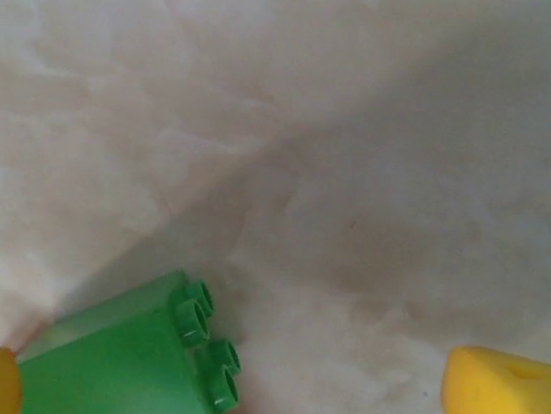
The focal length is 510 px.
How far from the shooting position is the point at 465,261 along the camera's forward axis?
0.136 meters

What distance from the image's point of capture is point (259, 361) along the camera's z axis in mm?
137

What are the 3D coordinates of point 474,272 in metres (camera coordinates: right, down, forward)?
(0.051, 0.017, 0.137)

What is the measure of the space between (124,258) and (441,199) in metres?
0.083

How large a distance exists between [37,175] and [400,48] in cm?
9.9

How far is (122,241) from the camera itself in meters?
0.131

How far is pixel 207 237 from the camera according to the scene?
13.2 cm

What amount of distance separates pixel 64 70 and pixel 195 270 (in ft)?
0.202

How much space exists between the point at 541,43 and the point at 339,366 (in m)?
0.096

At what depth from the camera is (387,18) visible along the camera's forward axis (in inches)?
5.05

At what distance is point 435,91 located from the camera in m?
0.131

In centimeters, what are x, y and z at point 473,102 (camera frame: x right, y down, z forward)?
(5.0, -2.6, 13.2)

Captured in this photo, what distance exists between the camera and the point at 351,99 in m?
0.130

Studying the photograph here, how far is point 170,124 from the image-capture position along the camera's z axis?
0.422ft

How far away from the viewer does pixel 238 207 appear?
0.132 meters

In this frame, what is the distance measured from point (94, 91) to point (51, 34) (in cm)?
1.8

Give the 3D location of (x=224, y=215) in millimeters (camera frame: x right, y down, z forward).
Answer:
(-13, 2, 132)

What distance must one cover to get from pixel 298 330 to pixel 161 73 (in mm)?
75
